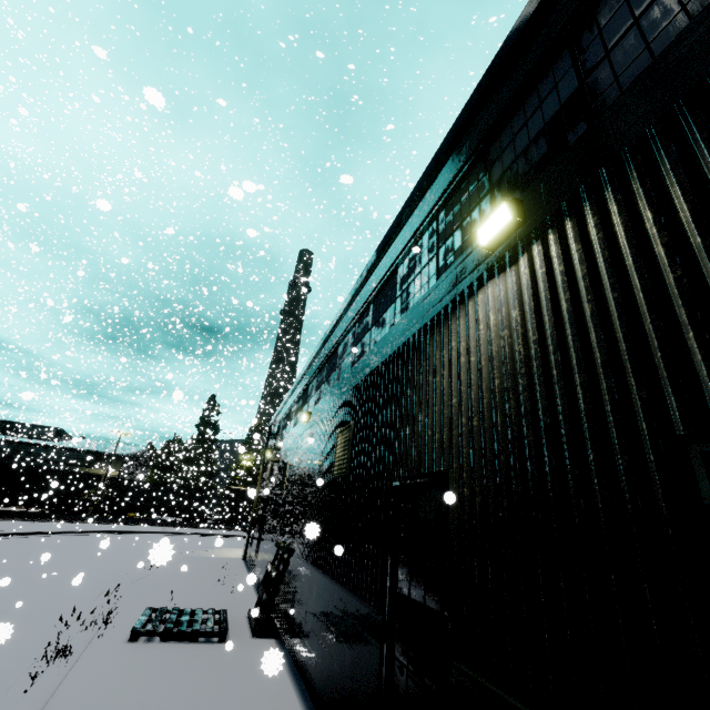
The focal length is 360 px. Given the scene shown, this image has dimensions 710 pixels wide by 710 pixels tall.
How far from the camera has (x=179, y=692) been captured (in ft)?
18.2

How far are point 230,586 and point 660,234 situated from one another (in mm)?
15884

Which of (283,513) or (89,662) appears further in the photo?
(283,513)

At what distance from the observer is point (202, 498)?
1816 inches

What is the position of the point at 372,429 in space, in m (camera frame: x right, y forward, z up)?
(0.28, 5.83, -1.23)

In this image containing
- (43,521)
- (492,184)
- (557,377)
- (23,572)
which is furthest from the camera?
(43,521)

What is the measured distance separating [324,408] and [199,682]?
5707mm

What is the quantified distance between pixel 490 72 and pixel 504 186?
1.58 meters

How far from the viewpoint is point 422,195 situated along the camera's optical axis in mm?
5992

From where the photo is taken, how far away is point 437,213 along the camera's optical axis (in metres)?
5.57

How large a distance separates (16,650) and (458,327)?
10401 millimetres

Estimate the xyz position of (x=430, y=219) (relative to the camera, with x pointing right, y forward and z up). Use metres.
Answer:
(1.22, 5.68, 2.18)

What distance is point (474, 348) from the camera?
361cm

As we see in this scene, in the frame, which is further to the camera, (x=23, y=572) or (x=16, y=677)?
(x=23, y=572)

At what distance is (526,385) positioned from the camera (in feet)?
9.27

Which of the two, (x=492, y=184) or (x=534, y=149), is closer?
(x=534, y=149)

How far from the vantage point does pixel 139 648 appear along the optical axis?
7020 millimetres

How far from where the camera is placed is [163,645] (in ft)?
23.9

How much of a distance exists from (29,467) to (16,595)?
1262 inches

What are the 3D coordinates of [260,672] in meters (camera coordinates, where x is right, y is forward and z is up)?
(-1.74, 6.50, -5.82)

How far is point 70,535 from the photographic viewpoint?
24641mm

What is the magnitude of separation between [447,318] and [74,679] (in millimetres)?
7958

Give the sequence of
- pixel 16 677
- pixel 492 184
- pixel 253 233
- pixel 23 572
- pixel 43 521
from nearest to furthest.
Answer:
pixel 492 184, pixel 253 233, pixel 16 677, pixel 23 572, pixel 43 521
